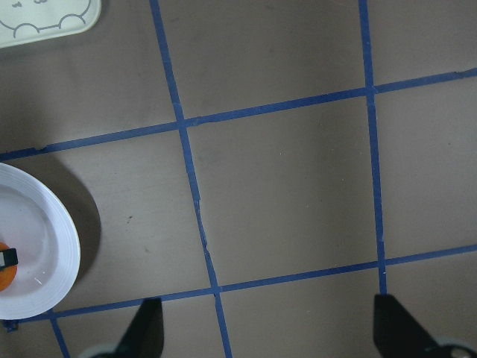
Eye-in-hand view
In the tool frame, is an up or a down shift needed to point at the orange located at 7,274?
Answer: down
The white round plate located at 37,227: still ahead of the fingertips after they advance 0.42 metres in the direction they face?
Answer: no
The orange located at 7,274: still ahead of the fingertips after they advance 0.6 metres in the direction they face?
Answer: no
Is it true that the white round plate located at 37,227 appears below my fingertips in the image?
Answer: no
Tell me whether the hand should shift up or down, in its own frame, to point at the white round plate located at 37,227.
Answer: down
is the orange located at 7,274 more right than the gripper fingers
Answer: no
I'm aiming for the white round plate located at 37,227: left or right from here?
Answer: left
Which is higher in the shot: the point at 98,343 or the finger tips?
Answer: the finger tips
